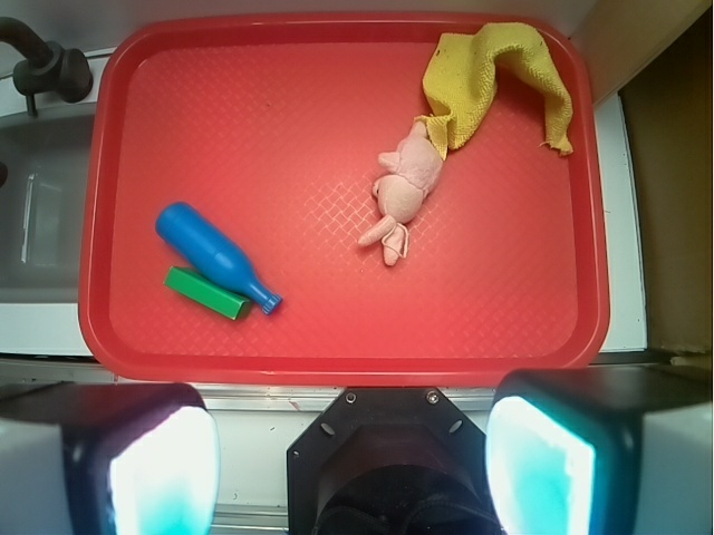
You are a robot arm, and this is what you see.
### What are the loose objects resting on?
They are resting on a red tray with a textured surface.

### The yellow cloth @ 490,79 — depth?
about 0.297 metres

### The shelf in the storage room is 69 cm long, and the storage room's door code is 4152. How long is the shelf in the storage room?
The shelf in the storage room is 69 cm long.

### What's the range from the camera to the blue bottle @ 212,255?
about 0.290 metres

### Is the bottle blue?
Yes, the bottle is blue.

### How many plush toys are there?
One

